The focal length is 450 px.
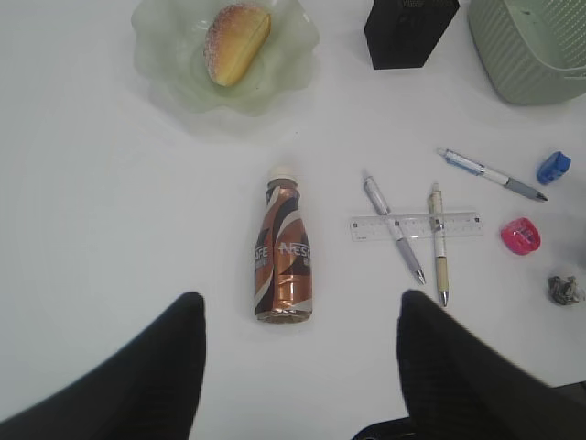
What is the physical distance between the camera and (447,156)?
569 mm

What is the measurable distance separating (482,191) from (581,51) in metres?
0.27

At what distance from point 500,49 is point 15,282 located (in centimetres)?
62.2

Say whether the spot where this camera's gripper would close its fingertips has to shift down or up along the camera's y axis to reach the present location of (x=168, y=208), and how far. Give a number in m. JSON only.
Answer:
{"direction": "up", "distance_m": 0.028}

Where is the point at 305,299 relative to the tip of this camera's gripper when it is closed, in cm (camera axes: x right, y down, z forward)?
(0.9, 5.8, 30.7)

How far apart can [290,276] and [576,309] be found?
34.4cm

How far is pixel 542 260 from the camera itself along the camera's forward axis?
53.8cm

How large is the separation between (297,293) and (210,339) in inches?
4.04

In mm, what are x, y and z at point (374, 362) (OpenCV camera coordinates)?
(83, 161, 465)

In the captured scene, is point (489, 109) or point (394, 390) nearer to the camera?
point (394, 390)

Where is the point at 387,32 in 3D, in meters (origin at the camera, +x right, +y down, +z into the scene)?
(0.116, -0.212, 0.557)

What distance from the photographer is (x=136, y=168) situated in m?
0.51

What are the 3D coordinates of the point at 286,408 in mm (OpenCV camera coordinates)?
(-7, 195, 436)

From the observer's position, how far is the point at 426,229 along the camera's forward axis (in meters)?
0.53

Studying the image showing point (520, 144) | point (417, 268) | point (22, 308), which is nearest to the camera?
point (22, 308)

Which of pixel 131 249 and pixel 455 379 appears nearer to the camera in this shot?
pixel 455 379

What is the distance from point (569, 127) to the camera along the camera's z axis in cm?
62.1

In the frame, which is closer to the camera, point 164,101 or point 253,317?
point 253,317

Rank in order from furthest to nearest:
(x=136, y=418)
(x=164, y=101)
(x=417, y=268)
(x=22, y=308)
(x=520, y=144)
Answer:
(x=520, y=144) → (x=164, y=101) → (x=417, y=268) → (x=22, y=308) → (x=136, y=418)

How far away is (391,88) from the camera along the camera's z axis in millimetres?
603

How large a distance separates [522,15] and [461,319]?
488 millimetres

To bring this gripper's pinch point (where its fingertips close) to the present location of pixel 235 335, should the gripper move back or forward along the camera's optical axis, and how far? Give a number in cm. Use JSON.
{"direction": "forward", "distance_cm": 33.3}

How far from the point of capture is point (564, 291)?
0.51 metres

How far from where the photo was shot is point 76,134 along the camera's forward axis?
511 millimetres

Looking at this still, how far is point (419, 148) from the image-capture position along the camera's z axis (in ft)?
1.88

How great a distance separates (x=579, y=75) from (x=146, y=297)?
0.56 metres

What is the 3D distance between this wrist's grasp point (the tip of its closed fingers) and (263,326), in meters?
0.35
